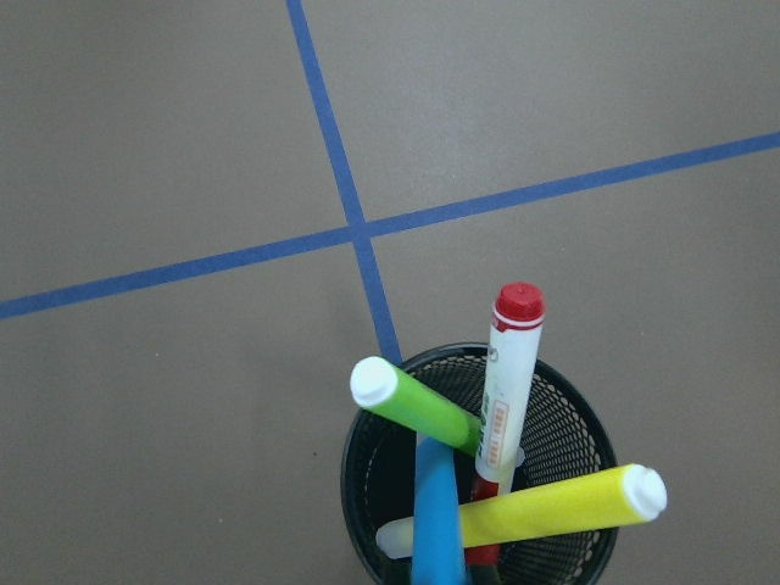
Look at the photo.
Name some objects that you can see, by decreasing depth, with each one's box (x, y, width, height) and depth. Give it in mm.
1. blue marker: [411, 438, 57, 147], 156 mm
2. green marker: [350, 356, 130, 101], 154 mm
3. white and red marker: [467, 282, 78, 282], 145 mm
4. yellow marker: [377, 464, 290, 94], 141 mm

